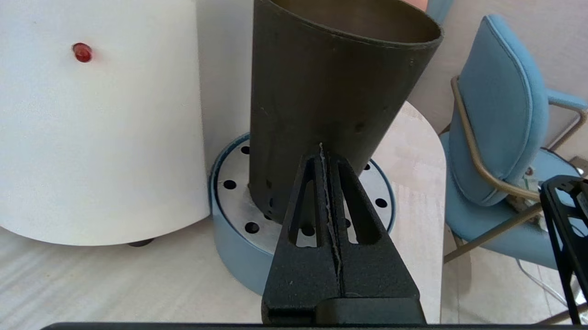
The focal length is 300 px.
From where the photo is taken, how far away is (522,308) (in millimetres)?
1038

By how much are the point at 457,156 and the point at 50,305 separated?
2.849 feet

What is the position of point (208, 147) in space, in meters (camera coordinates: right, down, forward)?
(-0.051, -0.011, 0.180)

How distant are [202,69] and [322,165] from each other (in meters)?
0.076

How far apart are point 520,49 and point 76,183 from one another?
732 mm

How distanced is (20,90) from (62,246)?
13.4 cm

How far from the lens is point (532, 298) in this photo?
1.072 metres

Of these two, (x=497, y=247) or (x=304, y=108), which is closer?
(x=304, y=108)

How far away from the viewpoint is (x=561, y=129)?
39.80 inches

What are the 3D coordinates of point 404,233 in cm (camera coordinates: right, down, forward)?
(9.3, 5.8, 25.1)

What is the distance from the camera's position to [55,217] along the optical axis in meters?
0.163

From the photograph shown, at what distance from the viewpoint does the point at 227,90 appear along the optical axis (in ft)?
0.569

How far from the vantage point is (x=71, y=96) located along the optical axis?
116 mm

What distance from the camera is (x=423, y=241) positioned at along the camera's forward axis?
245 millimetres

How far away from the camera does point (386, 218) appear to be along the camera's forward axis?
7.32 inches

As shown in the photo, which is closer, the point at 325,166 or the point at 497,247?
the point at 325,166

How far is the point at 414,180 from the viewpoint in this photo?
29.6 centimetres

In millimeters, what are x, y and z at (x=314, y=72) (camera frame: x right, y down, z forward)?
(7, -30, 97)

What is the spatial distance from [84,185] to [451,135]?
958 mm

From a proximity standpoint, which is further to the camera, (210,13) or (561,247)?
(561,247)

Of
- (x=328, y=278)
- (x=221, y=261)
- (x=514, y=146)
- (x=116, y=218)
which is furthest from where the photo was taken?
(x=514, y=146)

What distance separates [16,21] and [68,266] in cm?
15.9

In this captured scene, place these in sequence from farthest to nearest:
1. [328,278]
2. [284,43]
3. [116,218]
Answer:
[116,218] > [284,43] > [328,278]
